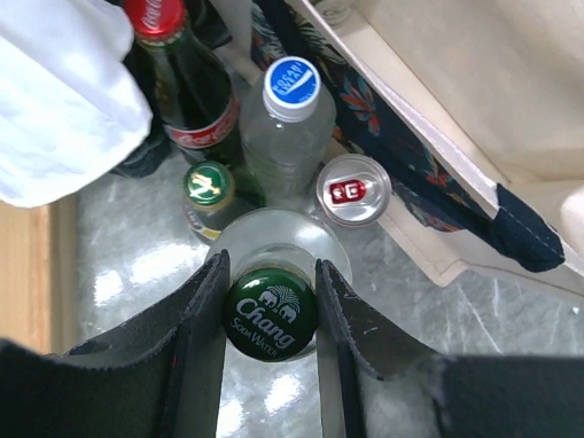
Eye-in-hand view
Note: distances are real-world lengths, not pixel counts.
[INFO] line length the spot at (22, 223) to the spot at (350, 185): 28 cm
[INFO] est. distance the spot at (472, 322) to the spot at (274, 412): 45 cm
[INFO] the spot at (22, 223) camera depth: 38 cm
[INFO] the spot at (465, 96) depth value: 41 cm
